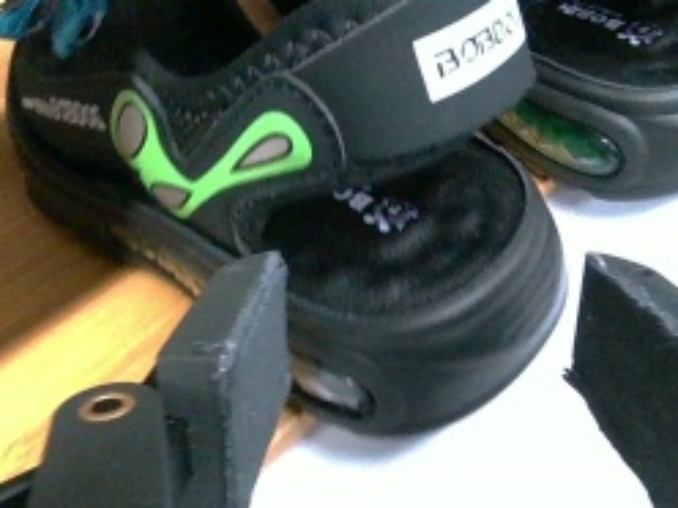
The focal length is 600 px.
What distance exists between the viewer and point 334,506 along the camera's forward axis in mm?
132

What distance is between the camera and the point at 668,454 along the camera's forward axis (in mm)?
73

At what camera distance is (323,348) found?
0.12 meters

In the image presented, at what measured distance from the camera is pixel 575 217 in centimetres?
17.2

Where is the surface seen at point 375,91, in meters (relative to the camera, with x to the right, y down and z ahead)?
(0.006, -0.024, 0.087)

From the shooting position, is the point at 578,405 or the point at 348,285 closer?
the point at 348,285

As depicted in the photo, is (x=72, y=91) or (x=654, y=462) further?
(x=72, y=91)

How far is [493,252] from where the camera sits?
115 mm

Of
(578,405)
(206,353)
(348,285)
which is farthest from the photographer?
(578,405)

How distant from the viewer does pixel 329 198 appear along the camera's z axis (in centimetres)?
13.1

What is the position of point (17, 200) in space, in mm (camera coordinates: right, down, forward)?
(-99, -16, 189)

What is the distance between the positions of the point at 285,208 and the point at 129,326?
0.190ft

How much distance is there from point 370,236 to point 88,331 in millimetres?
83

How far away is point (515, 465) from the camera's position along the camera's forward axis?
0.13 m

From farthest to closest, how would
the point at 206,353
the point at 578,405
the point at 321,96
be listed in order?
the point at 578,405
the point at 321,96
the point at 206,353

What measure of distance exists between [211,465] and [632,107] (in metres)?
0.12

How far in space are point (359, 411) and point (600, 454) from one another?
59mm

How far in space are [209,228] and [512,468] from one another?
3.40 inches

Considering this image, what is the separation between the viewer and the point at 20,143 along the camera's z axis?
0.548 feet

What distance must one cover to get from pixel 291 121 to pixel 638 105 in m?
0.09

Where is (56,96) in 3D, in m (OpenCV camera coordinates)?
(-0.064, -0.036, 0.140)

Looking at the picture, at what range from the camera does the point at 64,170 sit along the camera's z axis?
15.7 centimetres
